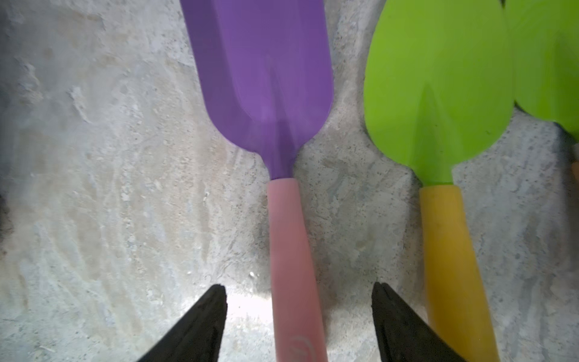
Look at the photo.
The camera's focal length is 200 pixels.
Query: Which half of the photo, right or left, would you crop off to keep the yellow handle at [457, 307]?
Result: left
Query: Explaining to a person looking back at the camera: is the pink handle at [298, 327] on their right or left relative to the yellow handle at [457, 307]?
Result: right
